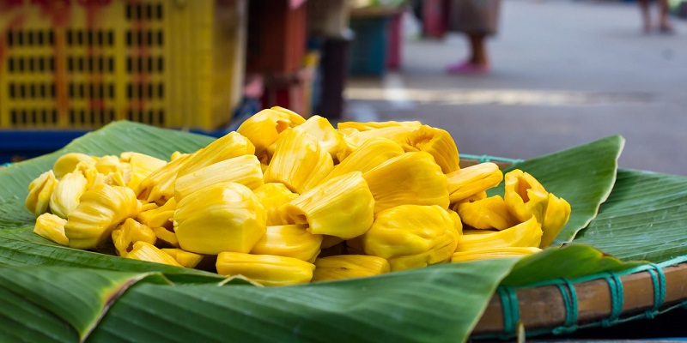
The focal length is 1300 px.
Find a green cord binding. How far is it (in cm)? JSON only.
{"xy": [657, 289], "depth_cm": 82.6}
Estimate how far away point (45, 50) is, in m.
1.49
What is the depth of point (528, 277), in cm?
79.8
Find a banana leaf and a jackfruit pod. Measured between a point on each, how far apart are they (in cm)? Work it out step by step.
Banana leaf: pixel (576, 178), depth ≈ 110.4 cm
Jackfruit pod: pixel (265, 268), depth ≈ 82.5 cm
Gap in the image plane ≈ 25.3 cm
Depth gap = 110.4 - 82.5 = 27.9 cm
Distance = √(gap in the image plane² + depth gap²) = √(25.3² + 27.9²) = 37.7 cm
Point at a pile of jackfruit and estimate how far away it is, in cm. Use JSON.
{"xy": [296, 201], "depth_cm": 86.0}
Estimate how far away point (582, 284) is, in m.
0.80
